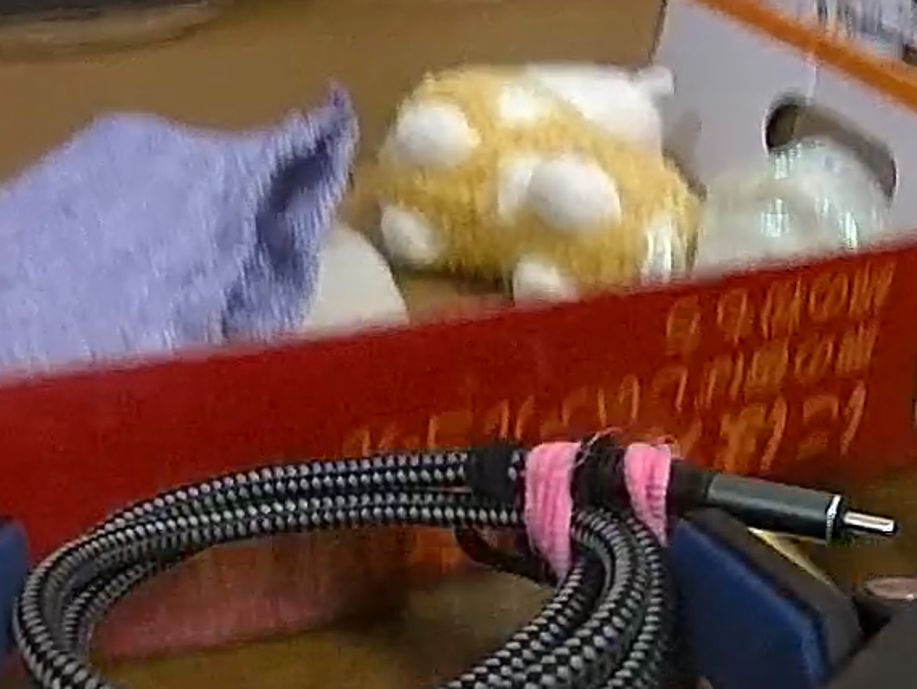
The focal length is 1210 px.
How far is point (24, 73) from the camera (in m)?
0.40
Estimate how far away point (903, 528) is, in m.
0.26
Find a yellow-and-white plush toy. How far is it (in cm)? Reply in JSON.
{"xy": [536, 177], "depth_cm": 32.4}
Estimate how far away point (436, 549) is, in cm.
23.6
